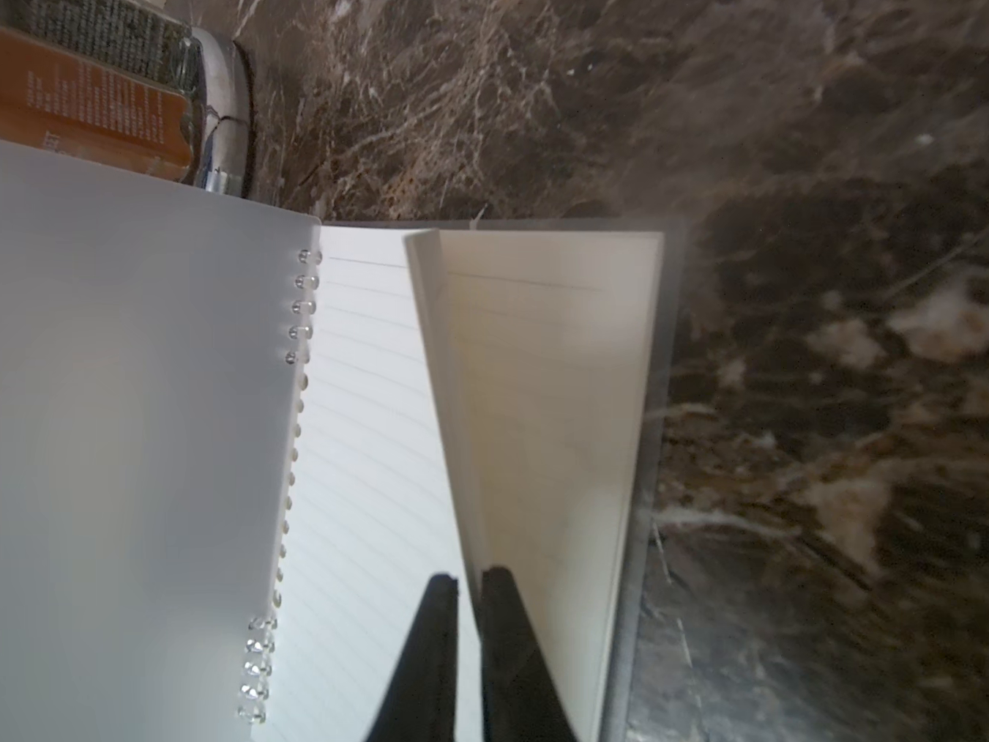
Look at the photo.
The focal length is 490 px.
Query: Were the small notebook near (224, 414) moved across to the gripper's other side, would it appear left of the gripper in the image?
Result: No
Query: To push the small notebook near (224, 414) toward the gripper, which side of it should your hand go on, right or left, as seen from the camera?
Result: Left
